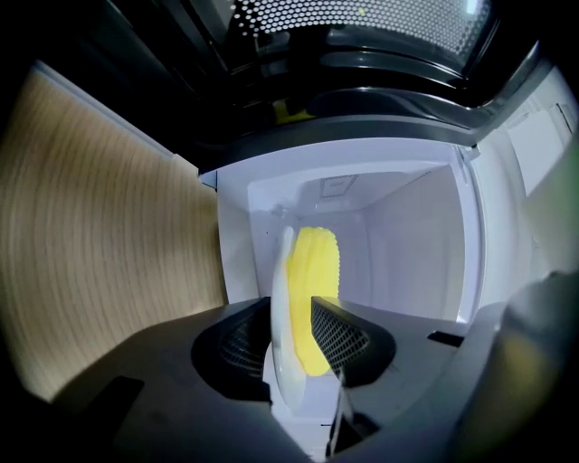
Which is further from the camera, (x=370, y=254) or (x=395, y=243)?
(x=370, y=254)

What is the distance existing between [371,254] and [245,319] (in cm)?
30.4

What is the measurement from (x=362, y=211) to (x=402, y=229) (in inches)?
4.80

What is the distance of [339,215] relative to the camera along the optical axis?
0.301m

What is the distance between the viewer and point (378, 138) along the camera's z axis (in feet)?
0.210

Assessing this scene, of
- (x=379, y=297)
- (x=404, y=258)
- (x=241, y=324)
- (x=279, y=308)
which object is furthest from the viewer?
(x=379, y=297)

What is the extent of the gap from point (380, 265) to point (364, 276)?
0.053 m

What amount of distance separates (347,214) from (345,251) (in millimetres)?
86

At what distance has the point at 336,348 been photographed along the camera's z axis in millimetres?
62

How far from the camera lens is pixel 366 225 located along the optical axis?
293mm

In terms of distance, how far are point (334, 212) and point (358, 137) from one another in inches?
9.45

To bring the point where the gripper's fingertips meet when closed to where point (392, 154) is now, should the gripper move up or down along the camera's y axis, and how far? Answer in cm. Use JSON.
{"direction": "up", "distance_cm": 10.6}

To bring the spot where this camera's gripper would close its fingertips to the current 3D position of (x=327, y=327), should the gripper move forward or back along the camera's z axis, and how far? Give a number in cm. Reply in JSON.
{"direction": "back", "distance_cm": 3.6}

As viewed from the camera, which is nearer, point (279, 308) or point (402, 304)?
point (279, 308)

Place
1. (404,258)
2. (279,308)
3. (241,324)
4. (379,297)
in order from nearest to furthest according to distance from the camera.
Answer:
1. (241,324)
2. (279,308)
3. (404,258)
4. (379,297)

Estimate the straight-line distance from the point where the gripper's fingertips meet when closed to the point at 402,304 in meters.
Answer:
0.220

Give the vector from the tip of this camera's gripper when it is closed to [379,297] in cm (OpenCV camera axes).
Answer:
(18.9, 9.7, 14.7)

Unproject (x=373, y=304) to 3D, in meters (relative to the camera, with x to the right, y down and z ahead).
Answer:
(0.198, 0.179, 0.277)

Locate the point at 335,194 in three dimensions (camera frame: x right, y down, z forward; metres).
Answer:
(0.080, -0.064, 0.237)

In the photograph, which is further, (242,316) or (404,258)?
(404,258)

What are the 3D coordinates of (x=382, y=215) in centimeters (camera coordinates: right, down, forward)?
(17.4, -2.8, 23.3)

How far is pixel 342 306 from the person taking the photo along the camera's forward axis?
0.072 meters

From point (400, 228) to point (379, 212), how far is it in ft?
0.203

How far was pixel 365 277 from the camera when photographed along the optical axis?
29.1cm

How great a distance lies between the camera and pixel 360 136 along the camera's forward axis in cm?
6.5

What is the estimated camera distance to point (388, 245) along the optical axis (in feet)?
0.736

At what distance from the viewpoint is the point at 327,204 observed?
0.900ft
